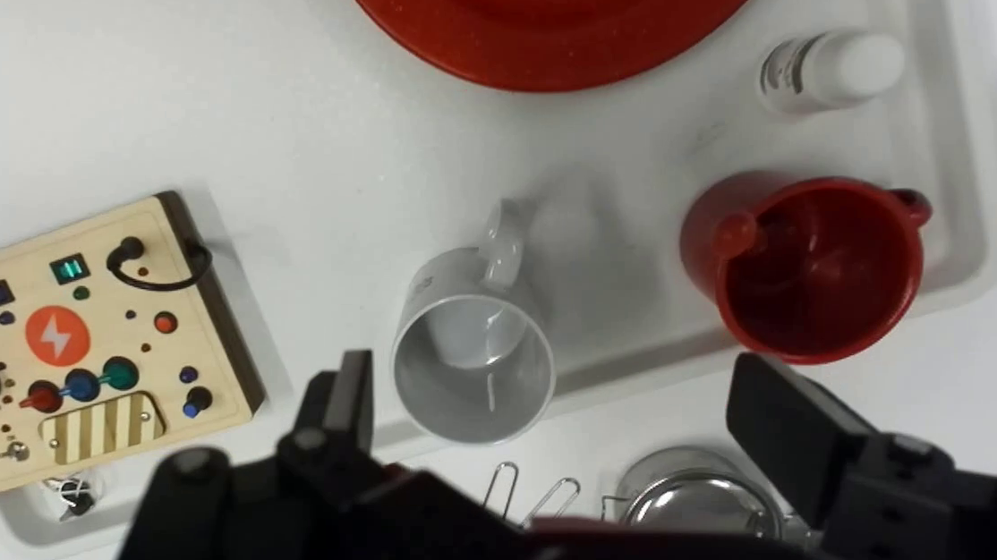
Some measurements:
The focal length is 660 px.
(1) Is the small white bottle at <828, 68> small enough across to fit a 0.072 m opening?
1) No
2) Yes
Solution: 2
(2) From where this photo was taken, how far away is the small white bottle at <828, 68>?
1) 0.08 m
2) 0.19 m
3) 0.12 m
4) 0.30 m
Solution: 4
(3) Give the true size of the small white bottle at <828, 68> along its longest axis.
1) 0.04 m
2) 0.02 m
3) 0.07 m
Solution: 3
